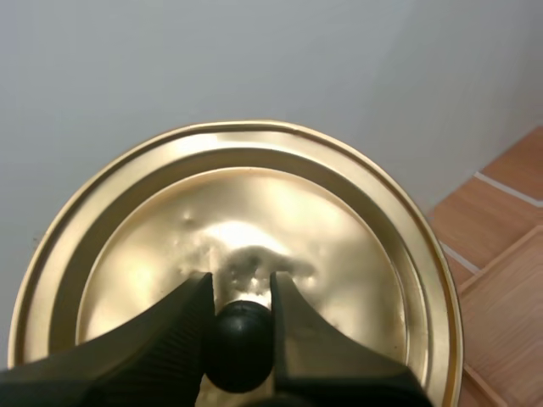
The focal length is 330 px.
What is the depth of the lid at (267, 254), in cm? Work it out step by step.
Real size ~ 16.0 cm
Endpoints: (46, 234), (448, 271)
Size in the image = sqrt((448 - 46)**2 + (271 - 234)**2) = 404 px
Depth = focal length * real size / size in the image = 330 * 16.0 / 404 = 13.1 cm
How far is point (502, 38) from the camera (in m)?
0.477
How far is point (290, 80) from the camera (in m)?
0.360
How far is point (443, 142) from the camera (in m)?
0.532
